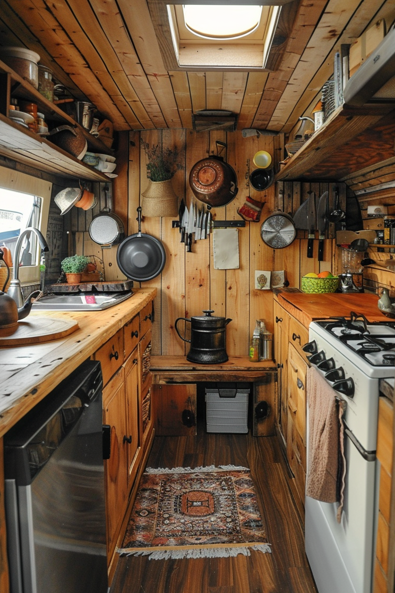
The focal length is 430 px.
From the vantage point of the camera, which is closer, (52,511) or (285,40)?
(52,511)

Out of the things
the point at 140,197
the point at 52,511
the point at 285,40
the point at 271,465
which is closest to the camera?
the point at 52,511

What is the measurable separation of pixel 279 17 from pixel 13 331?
160cm

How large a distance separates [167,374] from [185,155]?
5.68 ft

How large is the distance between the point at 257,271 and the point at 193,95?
143 cm

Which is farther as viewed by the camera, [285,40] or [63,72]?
[63,72]

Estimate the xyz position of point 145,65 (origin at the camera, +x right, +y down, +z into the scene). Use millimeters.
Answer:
(-269, -1193, 2194)

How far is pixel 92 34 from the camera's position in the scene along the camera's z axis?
6.16 feet

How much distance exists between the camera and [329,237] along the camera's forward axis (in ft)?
11.1

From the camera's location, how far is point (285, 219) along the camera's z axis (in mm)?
3392

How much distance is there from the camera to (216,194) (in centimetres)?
332

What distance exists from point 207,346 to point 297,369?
41.3 inches

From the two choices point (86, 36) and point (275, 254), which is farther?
point (275, 254)

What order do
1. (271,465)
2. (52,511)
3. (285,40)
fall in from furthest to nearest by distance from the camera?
1. (271,465)
2. (285,40)
3. (52,511)

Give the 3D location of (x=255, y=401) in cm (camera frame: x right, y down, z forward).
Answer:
(43, 78, 317)

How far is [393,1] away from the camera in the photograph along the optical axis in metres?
1.56

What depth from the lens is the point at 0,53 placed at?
1.78 meters

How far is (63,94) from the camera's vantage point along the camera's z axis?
99.1 inches

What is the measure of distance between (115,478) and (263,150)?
2.62 meters

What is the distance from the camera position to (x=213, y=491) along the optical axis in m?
2.50

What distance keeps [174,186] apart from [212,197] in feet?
1.11

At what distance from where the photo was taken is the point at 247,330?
11.6 ft

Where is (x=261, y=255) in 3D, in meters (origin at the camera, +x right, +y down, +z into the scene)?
(0.52, -0.34, 3.47)
